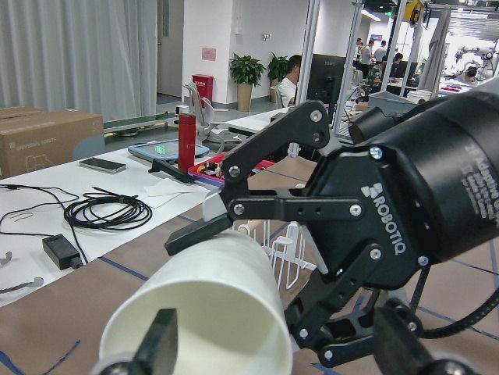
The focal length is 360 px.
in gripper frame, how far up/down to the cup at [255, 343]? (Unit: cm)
Down 3.4 cm.
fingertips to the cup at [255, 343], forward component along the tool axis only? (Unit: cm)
Around 3.9 cm.
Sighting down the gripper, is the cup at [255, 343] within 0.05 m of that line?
Yes.
